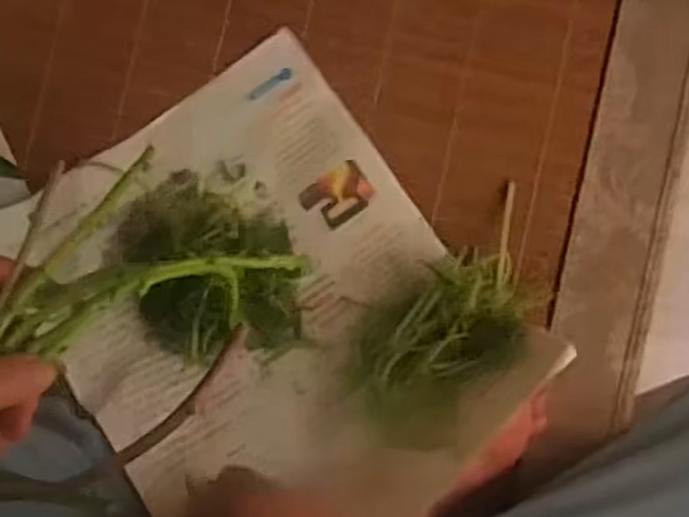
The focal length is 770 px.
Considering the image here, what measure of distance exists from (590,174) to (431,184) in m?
0.111

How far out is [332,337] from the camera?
1.733 ft

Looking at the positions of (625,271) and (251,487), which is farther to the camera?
(625,271)

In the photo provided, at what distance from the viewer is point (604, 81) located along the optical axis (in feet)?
1.935

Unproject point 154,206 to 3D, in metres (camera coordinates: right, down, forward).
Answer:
(-0.137, -0.037, 0.543)

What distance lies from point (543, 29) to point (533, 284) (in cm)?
18.5

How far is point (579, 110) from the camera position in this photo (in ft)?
1.924

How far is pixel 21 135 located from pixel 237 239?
0.190 m

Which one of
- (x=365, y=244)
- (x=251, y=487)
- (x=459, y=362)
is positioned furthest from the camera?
(x=365, y=244)

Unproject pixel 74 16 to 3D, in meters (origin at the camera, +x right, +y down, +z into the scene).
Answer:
(-0.210, -0.187, 0.585)

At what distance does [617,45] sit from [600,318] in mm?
196

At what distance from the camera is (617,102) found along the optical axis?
59.0 centimetres

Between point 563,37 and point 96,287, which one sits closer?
point 96,287

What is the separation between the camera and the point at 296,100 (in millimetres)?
574

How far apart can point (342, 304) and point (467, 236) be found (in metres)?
0.104

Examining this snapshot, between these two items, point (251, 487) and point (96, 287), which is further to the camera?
point (251, 487)

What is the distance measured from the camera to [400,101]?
0.583 meters

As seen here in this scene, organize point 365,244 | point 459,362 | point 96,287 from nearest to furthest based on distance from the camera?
point 96,287
point 459,362
point 365,244

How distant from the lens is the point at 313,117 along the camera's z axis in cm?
57.2

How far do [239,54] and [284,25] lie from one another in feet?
0.129

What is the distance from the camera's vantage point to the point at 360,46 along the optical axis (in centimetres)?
58.2

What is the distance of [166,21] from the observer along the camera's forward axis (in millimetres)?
586

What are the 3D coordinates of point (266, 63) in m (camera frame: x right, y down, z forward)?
(-0.060, -0.145, 0.579)
